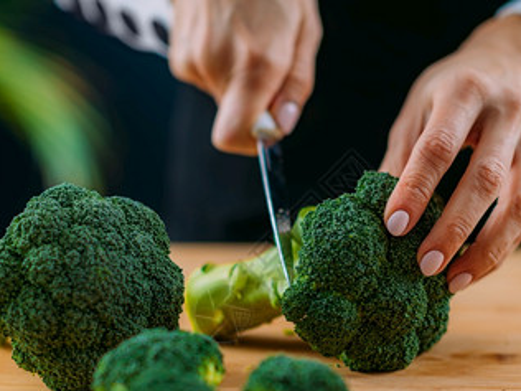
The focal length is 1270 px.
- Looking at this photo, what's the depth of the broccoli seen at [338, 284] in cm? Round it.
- 79 cm
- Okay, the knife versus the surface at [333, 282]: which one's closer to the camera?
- the surface at [333, 282]
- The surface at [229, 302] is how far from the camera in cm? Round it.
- 87 cm
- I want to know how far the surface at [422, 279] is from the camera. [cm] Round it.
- 81 cm
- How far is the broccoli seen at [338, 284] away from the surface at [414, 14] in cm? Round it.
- 43 cm
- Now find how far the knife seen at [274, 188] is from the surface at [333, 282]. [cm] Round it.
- 15 cm
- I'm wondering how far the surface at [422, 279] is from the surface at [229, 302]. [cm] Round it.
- 14 cm
